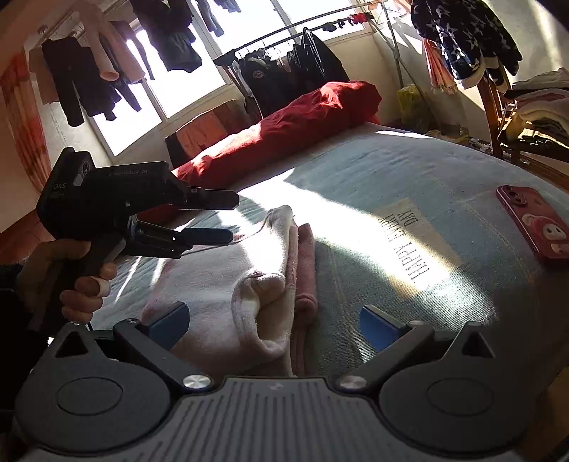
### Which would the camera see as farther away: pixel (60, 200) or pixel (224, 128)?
Pixel (224, 128).

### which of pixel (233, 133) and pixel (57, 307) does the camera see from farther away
Pixel (233, 133).

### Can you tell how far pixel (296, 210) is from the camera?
477 mm.

